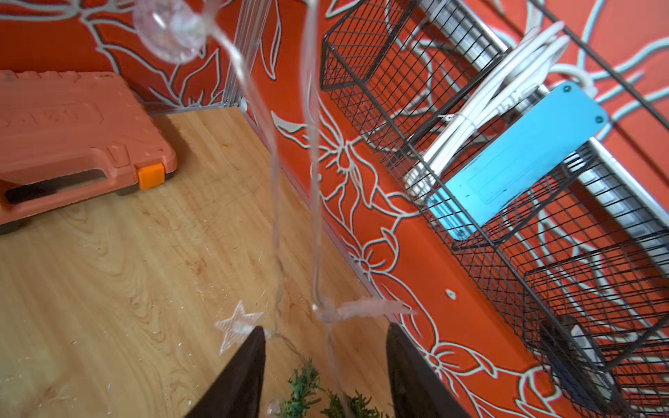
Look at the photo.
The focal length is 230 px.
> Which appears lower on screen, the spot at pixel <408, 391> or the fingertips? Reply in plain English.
The spot at pixel <408, 391> is lower in the photo.
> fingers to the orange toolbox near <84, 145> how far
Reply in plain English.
Around 41.2 cm, I'd say.
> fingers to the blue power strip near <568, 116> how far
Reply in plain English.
Around 27.1 cm, I'd say.
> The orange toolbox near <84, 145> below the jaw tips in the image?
No.
